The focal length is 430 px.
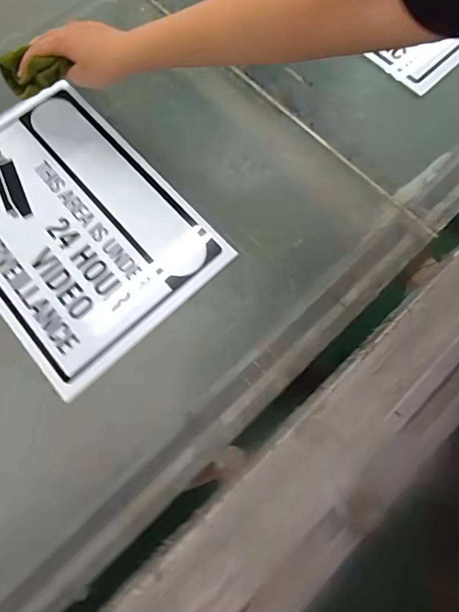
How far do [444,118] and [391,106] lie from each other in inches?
2.78

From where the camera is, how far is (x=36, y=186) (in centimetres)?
49.4

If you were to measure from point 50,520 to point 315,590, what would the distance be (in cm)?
25.0

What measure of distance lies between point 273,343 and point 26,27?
0.600m

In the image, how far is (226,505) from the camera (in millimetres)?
453

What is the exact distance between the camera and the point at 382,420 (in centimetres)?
46.6

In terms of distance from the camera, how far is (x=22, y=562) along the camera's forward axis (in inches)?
16.61

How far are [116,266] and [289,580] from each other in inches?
13.47

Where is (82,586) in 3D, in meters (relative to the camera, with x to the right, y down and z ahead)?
(-0.140, 0.248, 0.421)

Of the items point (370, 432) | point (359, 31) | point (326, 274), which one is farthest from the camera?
point (326, 274)

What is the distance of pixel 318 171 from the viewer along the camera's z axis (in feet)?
1.775

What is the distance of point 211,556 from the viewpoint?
44.1 centimetres

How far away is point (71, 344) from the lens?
46.2 centimetres

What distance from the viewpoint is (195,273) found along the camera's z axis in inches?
19.57

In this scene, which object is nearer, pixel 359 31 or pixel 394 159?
pixel 359 31

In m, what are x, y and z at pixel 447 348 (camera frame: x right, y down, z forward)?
(0.219, 0.034, 0.491)

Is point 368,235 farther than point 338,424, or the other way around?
point 368,235

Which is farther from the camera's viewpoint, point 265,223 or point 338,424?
point 265,223

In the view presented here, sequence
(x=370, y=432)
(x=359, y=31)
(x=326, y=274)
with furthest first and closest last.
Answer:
(x=326, y=274) > (x=370, y=432) > (x=359, y=31)

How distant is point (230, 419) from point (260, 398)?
0.125 ft

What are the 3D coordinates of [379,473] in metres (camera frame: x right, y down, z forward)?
(0.131, 0.145, 0.446)

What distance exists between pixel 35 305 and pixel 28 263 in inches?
2.02

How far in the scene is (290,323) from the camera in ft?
1.625
